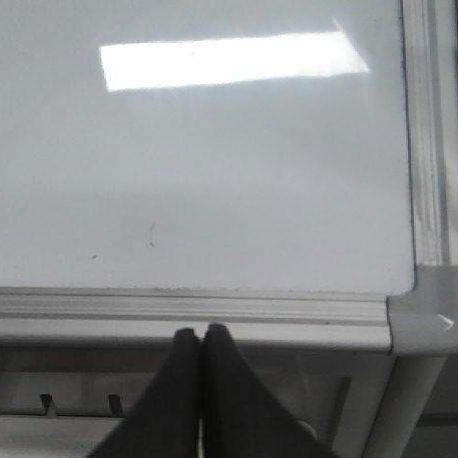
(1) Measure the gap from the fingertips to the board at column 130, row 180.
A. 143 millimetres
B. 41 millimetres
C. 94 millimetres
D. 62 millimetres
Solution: C
